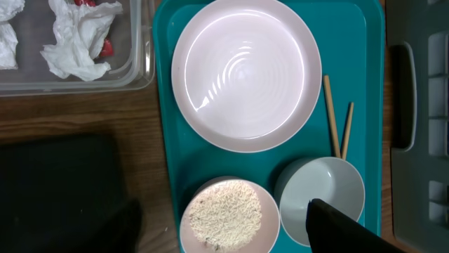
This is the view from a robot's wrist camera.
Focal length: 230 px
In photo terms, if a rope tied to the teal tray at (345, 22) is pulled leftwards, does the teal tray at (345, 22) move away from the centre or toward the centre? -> Toward the centre.
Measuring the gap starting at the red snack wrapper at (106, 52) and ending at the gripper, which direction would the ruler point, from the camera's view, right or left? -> Right.
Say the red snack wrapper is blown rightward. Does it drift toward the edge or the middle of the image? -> The middle.
